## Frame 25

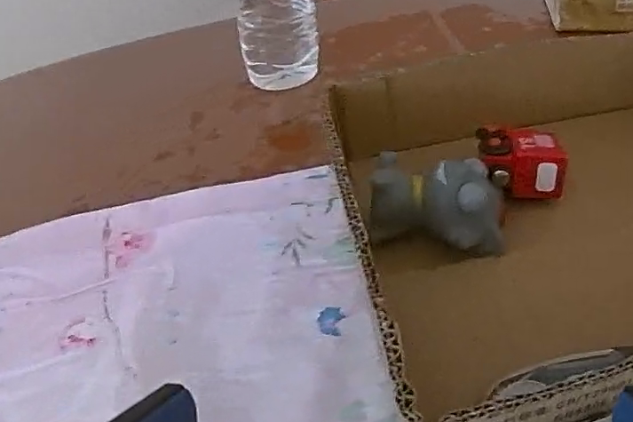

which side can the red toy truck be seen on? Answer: Right.
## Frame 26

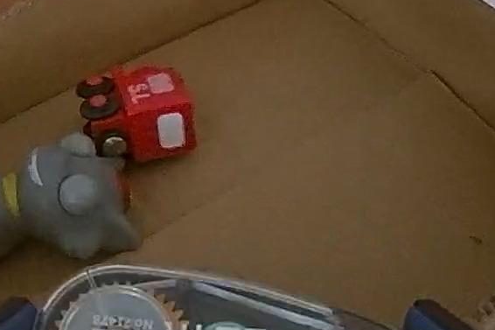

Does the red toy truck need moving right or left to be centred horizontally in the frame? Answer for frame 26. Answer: Right.
